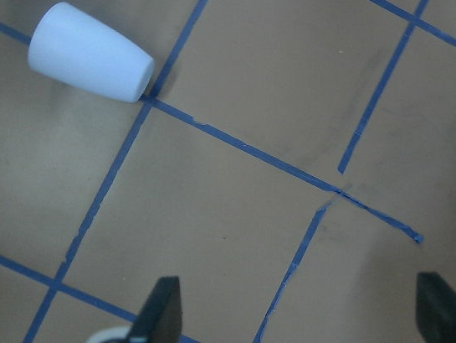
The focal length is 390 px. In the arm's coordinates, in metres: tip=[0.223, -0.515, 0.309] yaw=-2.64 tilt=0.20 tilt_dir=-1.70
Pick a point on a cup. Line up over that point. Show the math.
Cup: at (74, 49)
Going straight down, the gripper lands at: (249, 205)
Gap right in the image ≈ -0.174 m
Gap up in the image ≈ 0.166 m
Image right, in the arm's axes = (cos(yaw), sin(yaw)) = (cos(-2.64), sin(-2.64)) = (-0.877, -0.481)
Image up, in the arm's axes = (-sin(yaw), cos(yaw)) = (0.481, -0.877)
Move = gap right * image right + gap up * image up = -0.174 * (-0.877, -0.481) + 0.166 * (0.481, -0.877) = (0.232, -0.062) m
New position = tip + move = (0.223, -0.515) + (0.232, -0.062) = (0.455, -0.577) m
Length of the move = sqrt(0.232^2 + (-0.062)^2) = 0.240 m
Lined up already (within 0.02 m)? 0.240 >= 0.02, so no
